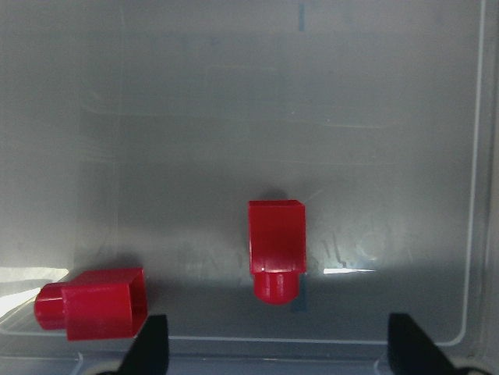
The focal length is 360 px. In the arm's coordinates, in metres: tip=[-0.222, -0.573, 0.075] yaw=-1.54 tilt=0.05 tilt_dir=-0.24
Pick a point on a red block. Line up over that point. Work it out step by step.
Red block: pixel (277, 258)
Spot straight below the gripper: (273, 289)
Gap right in the image ≈ 0.003 m
Gap up in the image ≈ 0.019 m
Image right, in the arm's axes = (cos(yaw), sin(yaw)) = (cos(-1.54), sin(-1.54)) = (0.031, -1.000)
Image up, in the arm's axes = (-sin(yaw), cos(yaw)) = (1.000, 0.031)
Move = gap right × image right + gap up × image up = 0.003 × (0.031, -1.000) + 0.019 × (1.000, 0.031) = (0.019, -0.002) m
Target = tip + move = (-0.222, -0.573) + (0.019, -0.002) = (-0.203, -0.575) m
Length of the move = √(0.019² + (-0.002)²) = 0.019 m
Lined up already (within 0.02 m)? 0.019 < 0.02, so yes
